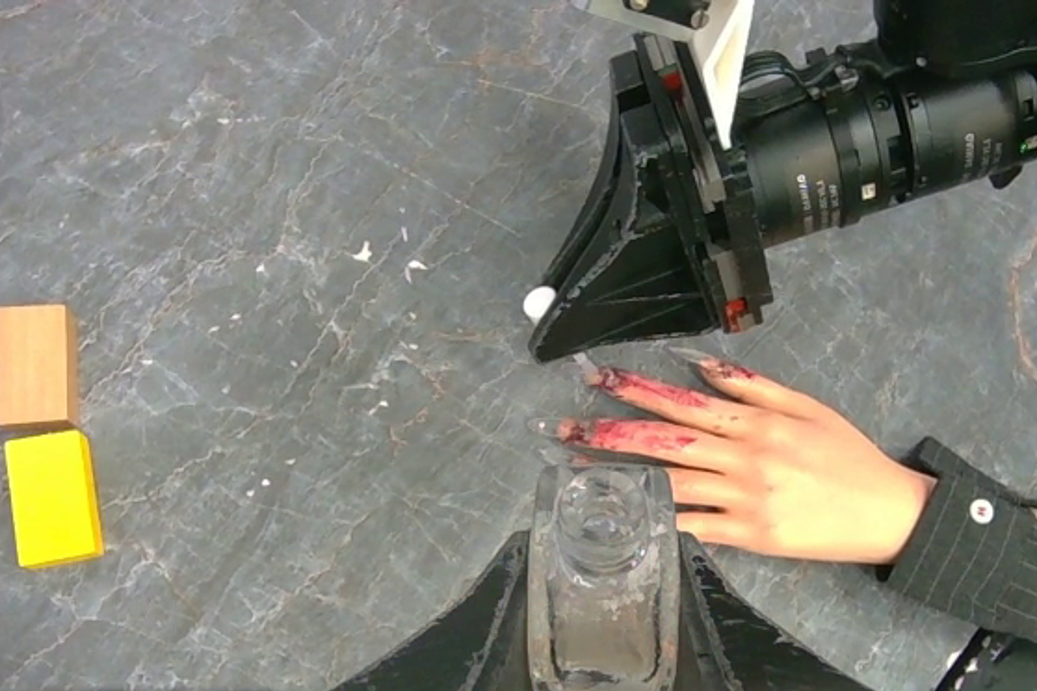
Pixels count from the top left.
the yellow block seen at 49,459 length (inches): 2
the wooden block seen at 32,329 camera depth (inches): 13
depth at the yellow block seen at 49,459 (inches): 12
